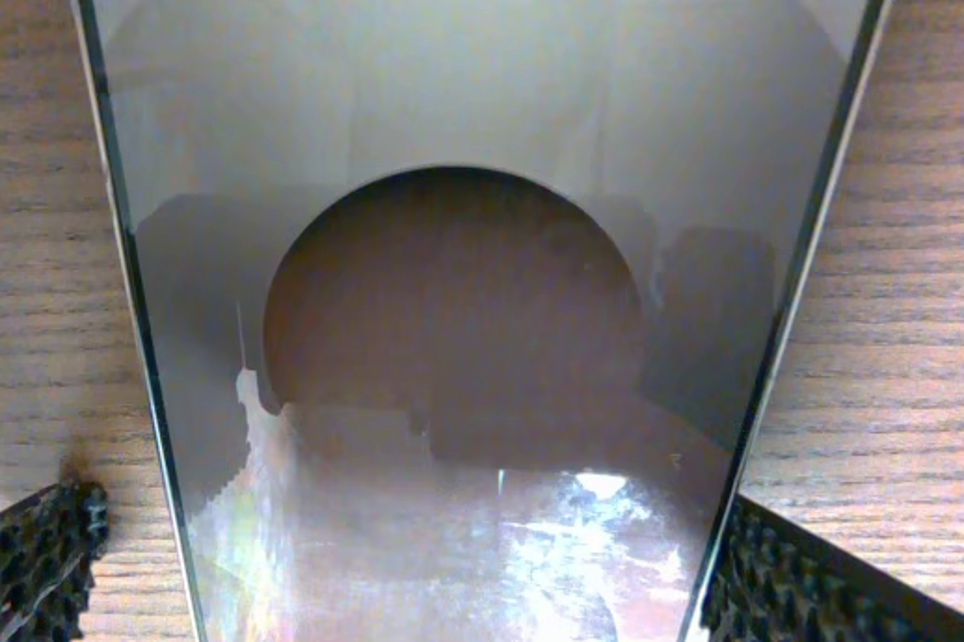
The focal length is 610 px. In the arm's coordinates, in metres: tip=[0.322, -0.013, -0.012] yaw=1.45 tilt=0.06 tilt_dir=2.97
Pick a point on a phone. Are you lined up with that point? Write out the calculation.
Phone: pixel (473, 179)
Spot straight below the gripper: (404, 523)
Offset right in the picture ≈ 0.007 m
Offset up in the picture ≈ 0.055 m
Picture right, in the arm's axes = (cos(yaw), sin(yaw)) = (cos(1.45), sin(1.45)) = (0.121, 0.993)
Picture up, in the arm's axes = (-sin(yaw), cos(yaw)) = (-0.993, 0.121)
Move = offset right × picture right + offset up × picture up = 0.007 × (0.121, 0.993) + 0.055 × (-0.993, 0.121) = (-0.054, 0.014) m
Goal = tip + move = (0.322, -0.013) + (-0.054, 0.014) = (0.268, 0.001) m
Distance to move = √((-0.054)² + 0.014²) = 0.056 m
Lined up (within 0.02 m)? 0.056 ≥ 0.02, so no
